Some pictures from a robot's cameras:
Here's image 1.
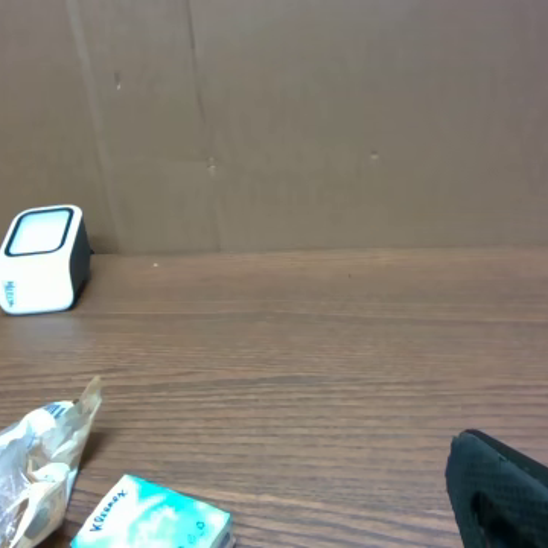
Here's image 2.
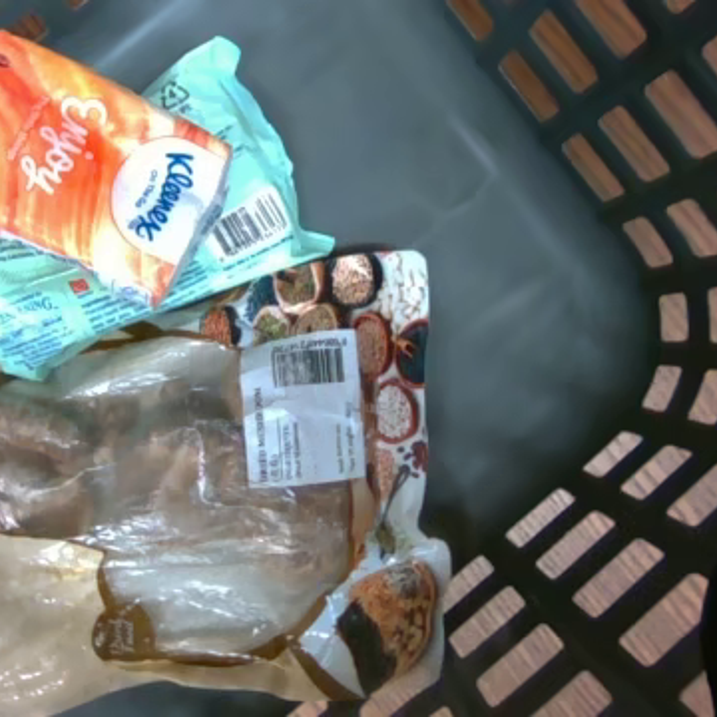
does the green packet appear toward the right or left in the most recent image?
left
